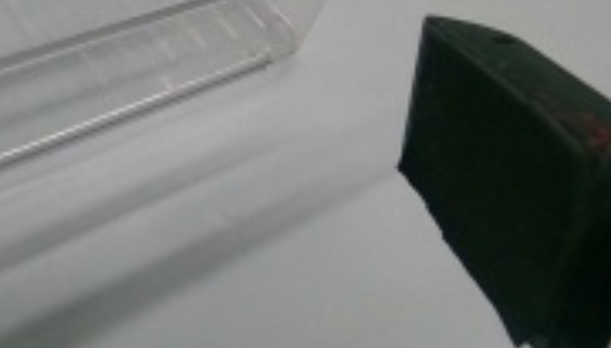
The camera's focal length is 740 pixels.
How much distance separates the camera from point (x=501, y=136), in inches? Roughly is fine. 4 in
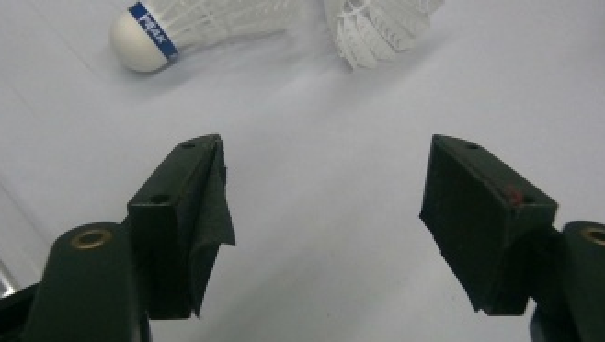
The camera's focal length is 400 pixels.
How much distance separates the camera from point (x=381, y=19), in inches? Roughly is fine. 8 in
